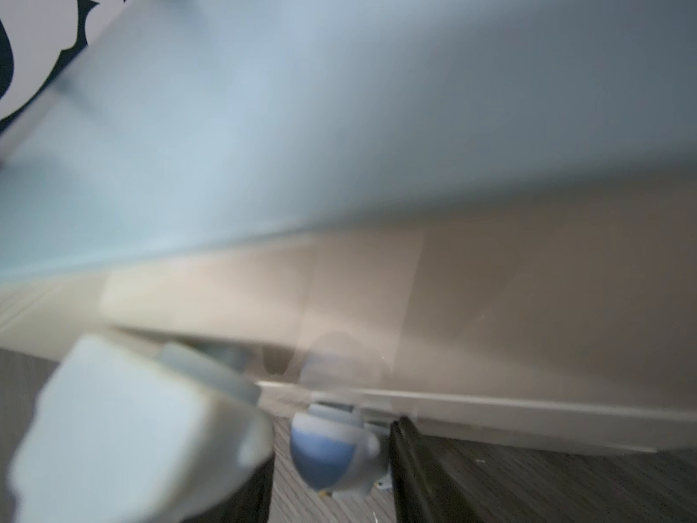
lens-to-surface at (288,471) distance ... 0.16 metres
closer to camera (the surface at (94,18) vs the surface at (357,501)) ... the surface at (357,501)
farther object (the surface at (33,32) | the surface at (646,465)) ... the surface at (33,32)
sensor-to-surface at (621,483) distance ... 0.12 metres
